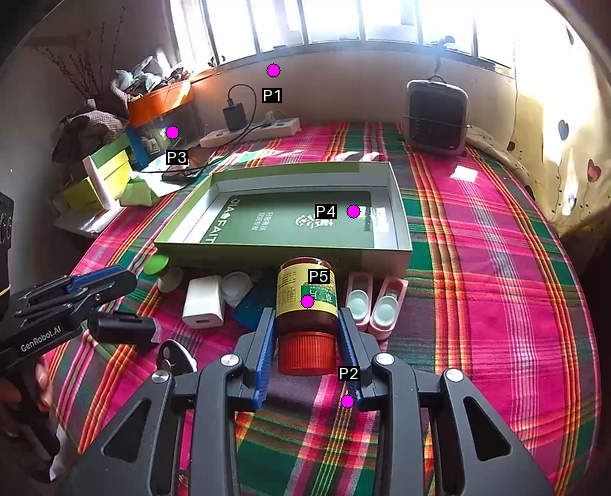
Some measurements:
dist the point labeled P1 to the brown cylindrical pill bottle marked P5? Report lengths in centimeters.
63.5 centimetres
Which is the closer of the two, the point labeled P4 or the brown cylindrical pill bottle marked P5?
the brown cylindrical pill bottle marked P5
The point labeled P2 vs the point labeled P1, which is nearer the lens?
the point labeled P2
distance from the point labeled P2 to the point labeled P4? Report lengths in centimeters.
19.1 centimetres
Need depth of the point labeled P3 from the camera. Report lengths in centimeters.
55.6 centimetres
